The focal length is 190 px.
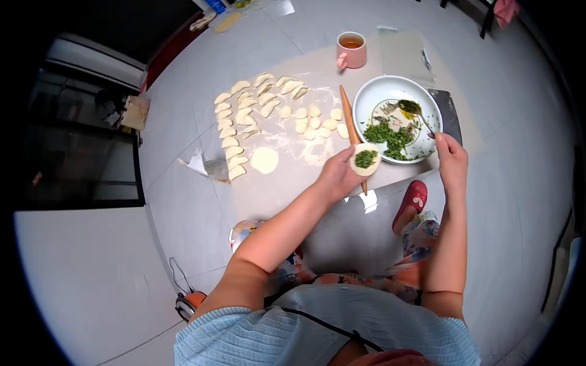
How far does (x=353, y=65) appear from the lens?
0.46 m

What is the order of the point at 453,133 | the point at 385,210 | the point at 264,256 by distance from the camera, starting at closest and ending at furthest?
the point at 264,256
the point at 453,133
the point at 385,210

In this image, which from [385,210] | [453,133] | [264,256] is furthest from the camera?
[385,210]

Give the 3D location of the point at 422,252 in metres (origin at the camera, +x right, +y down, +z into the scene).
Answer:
(0.303, 0.160, 0.378)

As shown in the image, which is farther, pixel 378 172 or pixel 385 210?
pixel 385 210

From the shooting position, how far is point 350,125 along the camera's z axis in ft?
1.52

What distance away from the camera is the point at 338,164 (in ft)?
1.12

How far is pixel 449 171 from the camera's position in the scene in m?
0.24

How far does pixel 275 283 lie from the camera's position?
1.366 ft

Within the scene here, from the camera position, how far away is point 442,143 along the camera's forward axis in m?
0.26

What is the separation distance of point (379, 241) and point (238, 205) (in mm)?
610

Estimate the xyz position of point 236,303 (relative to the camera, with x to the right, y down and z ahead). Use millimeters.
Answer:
(-87, 156, 212)

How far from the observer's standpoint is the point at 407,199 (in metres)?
0.71

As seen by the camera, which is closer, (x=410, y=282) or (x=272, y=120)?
(x=410, y=282)

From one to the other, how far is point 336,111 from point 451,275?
1.585 feet

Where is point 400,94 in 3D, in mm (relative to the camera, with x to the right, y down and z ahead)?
(282, -266, 432)

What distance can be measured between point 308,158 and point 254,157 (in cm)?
16.6

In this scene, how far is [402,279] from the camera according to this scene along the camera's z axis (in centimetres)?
37.9

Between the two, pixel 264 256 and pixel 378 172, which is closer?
pixel 264 256

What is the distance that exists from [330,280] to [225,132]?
0.55 m

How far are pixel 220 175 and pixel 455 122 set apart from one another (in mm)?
904

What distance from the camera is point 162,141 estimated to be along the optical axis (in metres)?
1.19

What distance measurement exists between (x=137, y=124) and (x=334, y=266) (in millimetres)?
1852
